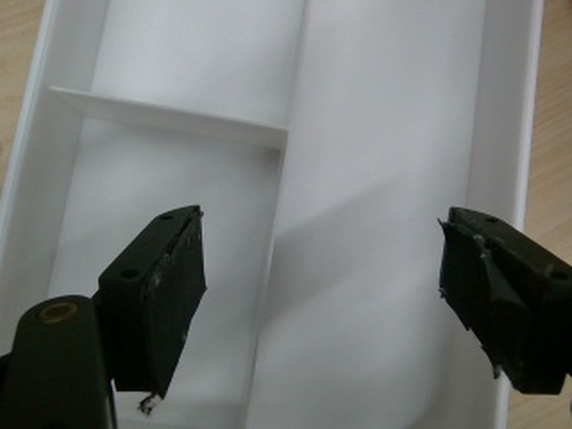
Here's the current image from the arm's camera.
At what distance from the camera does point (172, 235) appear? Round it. It's roughly 8 centimetres from the lens.
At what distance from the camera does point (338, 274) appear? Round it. It's roughly 15 centimetres from the lens.
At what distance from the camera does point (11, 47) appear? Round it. It's roughly 15 centimetres from the lens.
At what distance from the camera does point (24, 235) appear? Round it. It's roughly 12 centimetres from the lens.
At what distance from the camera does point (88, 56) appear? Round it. It's roughly 14 centimetres from the lens.
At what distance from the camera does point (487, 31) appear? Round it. It's roughly 16 centimetres from the lens.
